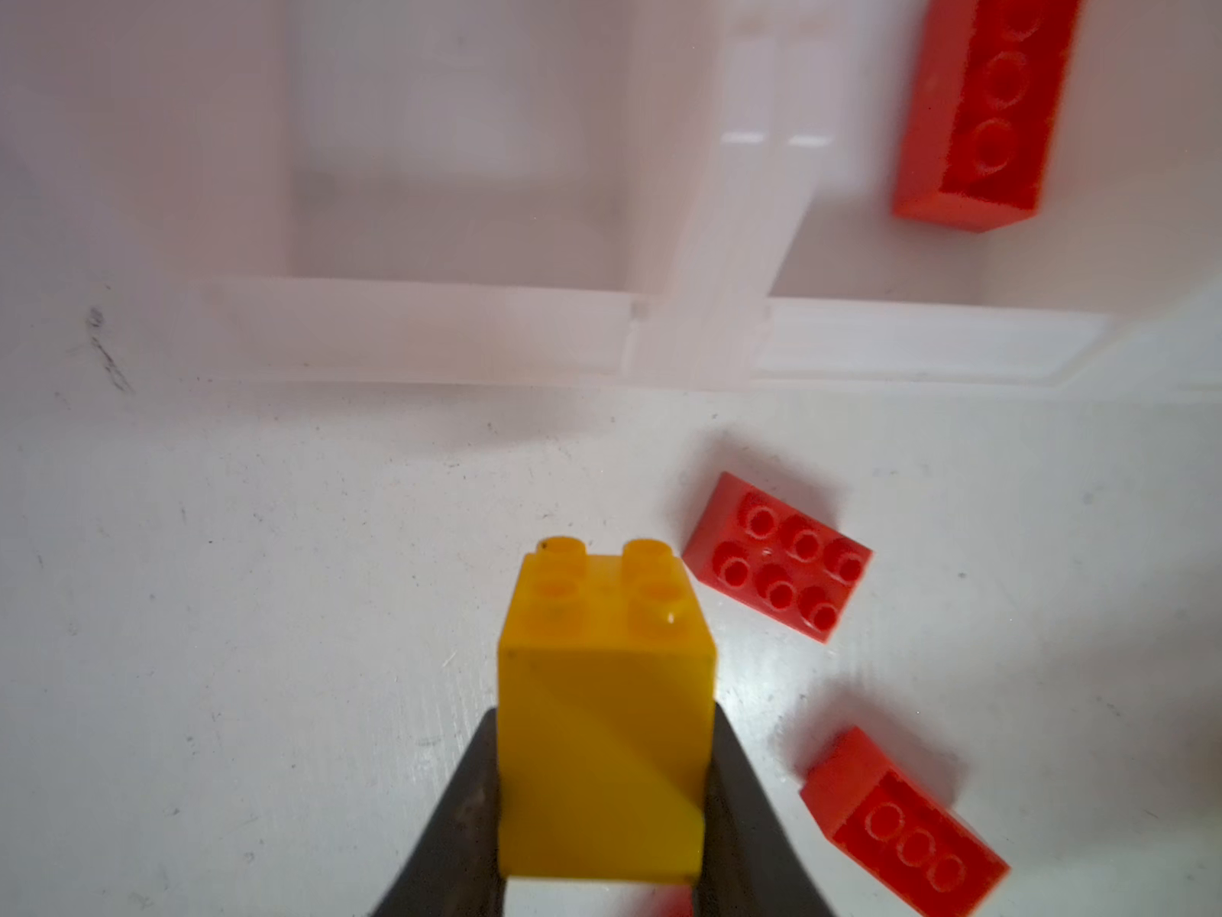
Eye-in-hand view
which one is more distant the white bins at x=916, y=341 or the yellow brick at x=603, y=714 The white bins
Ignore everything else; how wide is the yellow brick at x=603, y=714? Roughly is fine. About 0.03 metres
